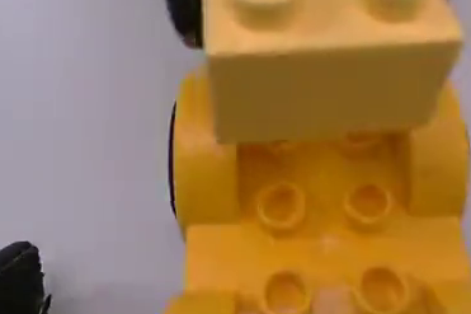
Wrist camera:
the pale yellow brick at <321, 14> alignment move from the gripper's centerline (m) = 0.005 to the right, 0.053 up
